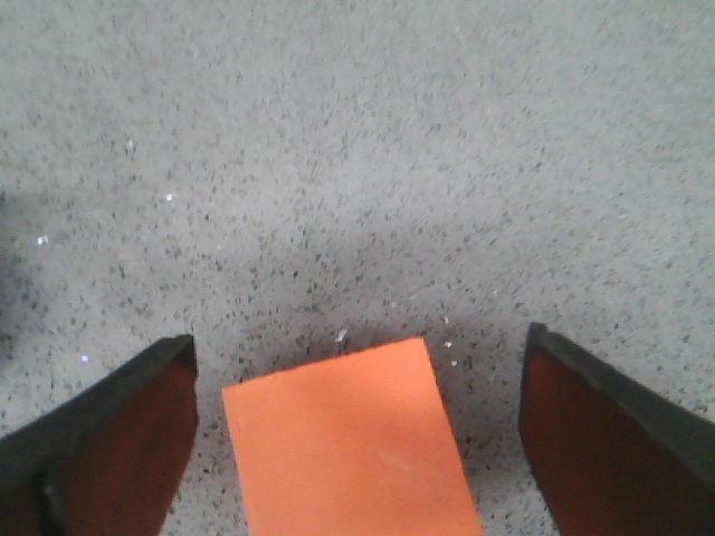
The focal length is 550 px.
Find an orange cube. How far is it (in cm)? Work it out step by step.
Location: (346, 448)
Endpoints: (241, 488), (452, 434)
Size in pixels = sqrt((452 - 241)^2 + (488 - 434)^2) = 218 px
Physical size: about 5.8 cm
Distance = focal length * physical size / size in pixels = 550 * 5.8 / 218 = 14.6 cm
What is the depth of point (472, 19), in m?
0.297
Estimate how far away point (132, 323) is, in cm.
21.5
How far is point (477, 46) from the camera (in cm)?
29.0
